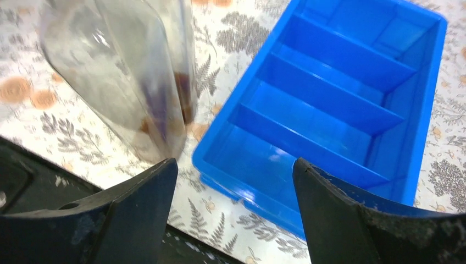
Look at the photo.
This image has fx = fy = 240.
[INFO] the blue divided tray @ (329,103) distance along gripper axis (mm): 151
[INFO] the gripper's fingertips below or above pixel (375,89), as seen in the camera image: below
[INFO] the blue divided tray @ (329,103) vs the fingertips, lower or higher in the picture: higher
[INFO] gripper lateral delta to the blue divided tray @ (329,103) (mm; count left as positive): -125
